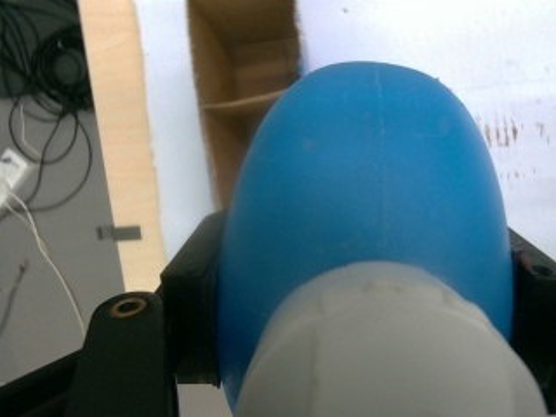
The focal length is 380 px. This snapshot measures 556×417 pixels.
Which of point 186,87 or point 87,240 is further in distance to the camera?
point 87,240

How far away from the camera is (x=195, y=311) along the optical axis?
76 millimetres

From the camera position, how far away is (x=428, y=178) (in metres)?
0.07

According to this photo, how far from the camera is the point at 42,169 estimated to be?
52.64 inches

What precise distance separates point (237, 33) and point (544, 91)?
15.45 inches

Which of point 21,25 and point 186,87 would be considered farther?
point 21,25

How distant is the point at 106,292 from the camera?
1.35 meters

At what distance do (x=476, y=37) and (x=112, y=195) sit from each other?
0.55 m

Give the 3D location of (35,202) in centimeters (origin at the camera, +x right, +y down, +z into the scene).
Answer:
(-82.5, -2.1, 135.8)

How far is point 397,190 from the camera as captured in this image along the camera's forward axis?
0.227 feet

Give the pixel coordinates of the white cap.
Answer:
(384, 346)

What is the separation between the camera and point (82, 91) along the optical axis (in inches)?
50.35

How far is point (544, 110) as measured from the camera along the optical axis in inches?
17.83

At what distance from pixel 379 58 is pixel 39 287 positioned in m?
1.42

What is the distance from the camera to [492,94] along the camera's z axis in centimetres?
46.0

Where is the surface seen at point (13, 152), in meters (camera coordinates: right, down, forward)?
(-0.891, -0.191, 1.347)

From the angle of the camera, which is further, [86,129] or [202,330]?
[86,129]

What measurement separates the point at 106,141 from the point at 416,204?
1.901ft
